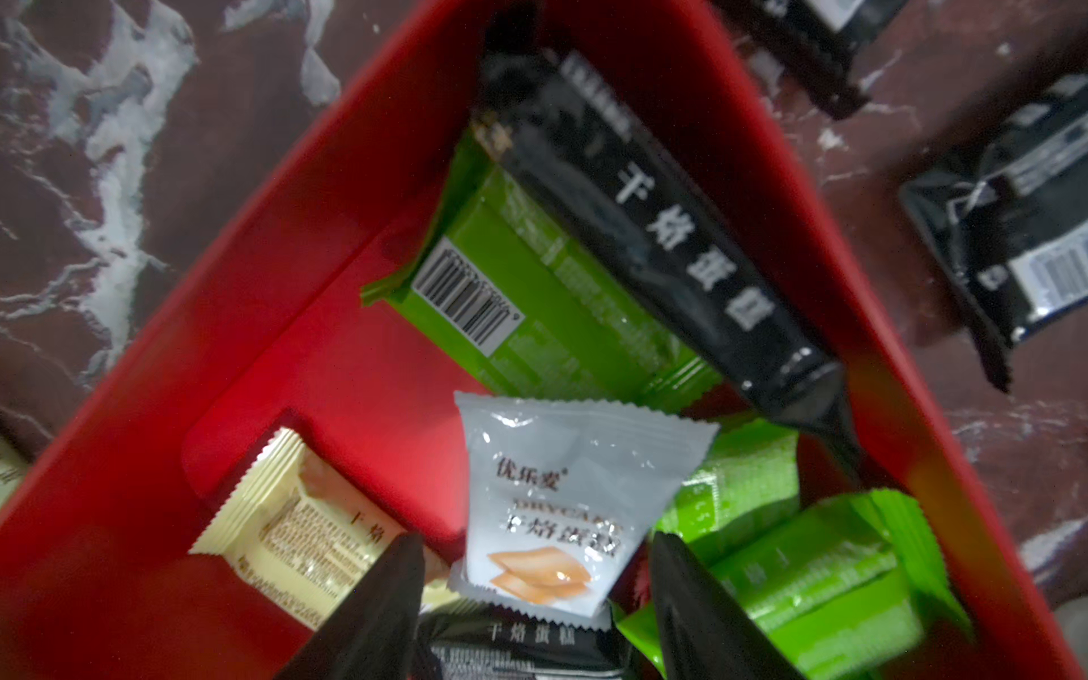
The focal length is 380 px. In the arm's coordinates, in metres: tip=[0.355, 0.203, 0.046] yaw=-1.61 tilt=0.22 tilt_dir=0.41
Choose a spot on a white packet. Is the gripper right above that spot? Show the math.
White packet: pixel (565, 495)
Where the gripper would land: (538, 533)
Gap right in the image ≈ 0.007 m
Gap up in the image ≈ 0.012 m
Image right, in the arm's axes = (cos(yaw), sin(yaw)) = (cos(-1.61), sin(-1.61)) = (-0.039, -0.999)
Image up, in the arm's axes = (-sin(yaw), cos(yaw)) = (0.999, -0.039)
Move = gap right · image right + gap up · image up = 0.007 · (-0.039, -0.999) + 0.012 · (0.999, -0.039) = (0.012, -0.007) m
New position = tip + move = (0.355, 0.203) + (0.012, -0.007) = (0.367, 0.196) m
Length of the move = √(0.012² + (-0.007)²) = 0.014 m
Lined up (within 0.02 m)? 0.014 < 0.02, so yes
